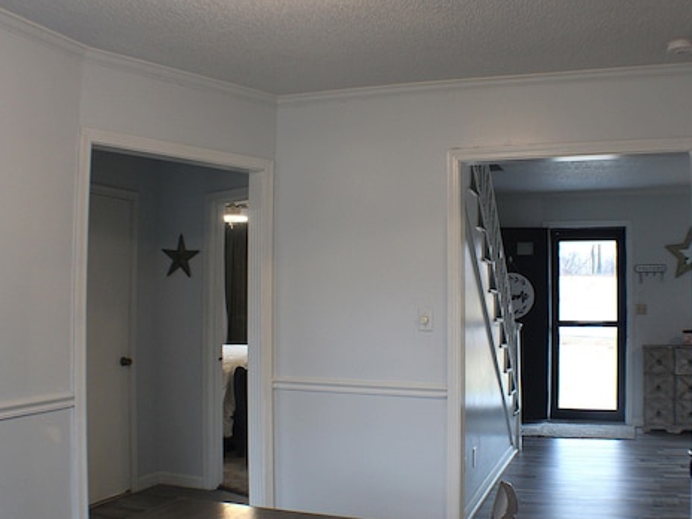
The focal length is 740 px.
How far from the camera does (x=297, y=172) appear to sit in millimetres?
4101

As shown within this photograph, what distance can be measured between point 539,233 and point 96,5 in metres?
5.82

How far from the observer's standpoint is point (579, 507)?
4.67 meters

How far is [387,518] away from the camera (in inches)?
152

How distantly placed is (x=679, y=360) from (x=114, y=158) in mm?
5425

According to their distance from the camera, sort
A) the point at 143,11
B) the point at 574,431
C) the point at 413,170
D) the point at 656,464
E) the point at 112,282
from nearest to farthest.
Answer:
the point at 143,11 < the point at 413,170 < the point at 112,282 < the point at 656,464 < the point at 574,431

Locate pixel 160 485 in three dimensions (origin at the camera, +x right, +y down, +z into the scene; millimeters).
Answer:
(-1253, 1529, 5132)

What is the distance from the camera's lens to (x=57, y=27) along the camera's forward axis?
3.00 metres

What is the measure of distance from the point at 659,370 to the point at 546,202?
210 centimetres

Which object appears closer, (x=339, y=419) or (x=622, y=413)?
(x=339, y=419)

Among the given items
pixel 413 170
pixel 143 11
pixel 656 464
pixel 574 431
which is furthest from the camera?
pixel 574 431

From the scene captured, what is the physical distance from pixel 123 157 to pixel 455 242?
2.41 meters

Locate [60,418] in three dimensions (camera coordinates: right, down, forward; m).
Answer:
(-1.17, 0.65, 3.13)

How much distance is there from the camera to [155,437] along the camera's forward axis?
204 inches

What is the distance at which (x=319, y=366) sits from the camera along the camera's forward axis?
4.02 metres

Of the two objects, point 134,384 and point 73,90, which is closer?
point 73,90

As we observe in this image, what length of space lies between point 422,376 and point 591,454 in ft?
10.0

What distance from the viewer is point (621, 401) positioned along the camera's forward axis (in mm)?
7550

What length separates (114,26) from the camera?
117 inches

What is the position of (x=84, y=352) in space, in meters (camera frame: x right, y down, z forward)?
(-1.12, 0.40, 3.25)

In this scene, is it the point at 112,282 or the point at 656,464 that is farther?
the point at 656,464

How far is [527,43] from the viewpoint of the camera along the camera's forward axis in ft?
10.2

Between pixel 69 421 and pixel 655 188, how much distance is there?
6.29 metres
